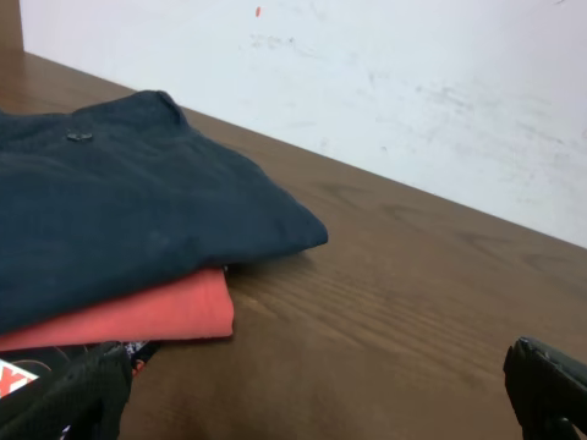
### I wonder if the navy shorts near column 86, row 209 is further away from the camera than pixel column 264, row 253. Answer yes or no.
No.

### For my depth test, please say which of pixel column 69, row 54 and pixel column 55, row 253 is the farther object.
Pixel column 69, row 54.

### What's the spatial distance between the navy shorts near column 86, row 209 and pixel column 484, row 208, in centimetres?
55.5 cm.

